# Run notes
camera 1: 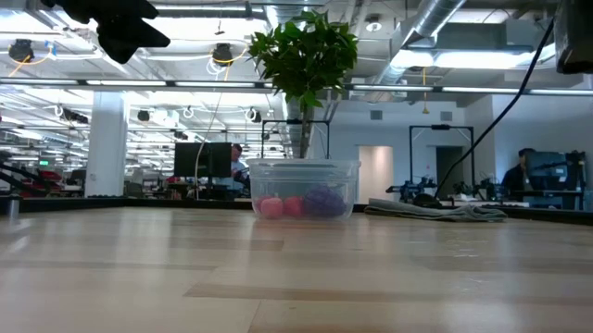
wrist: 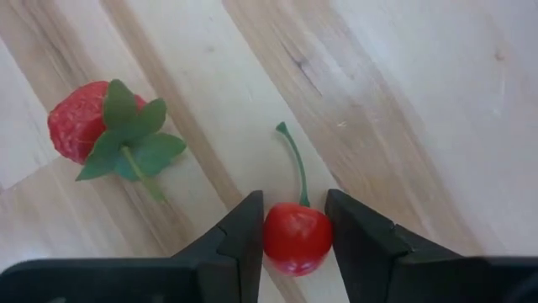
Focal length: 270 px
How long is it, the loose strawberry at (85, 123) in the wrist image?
Approximately 2.7 cm.
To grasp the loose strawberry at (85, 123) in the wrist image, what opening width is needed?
Approximately 1.7 cm.
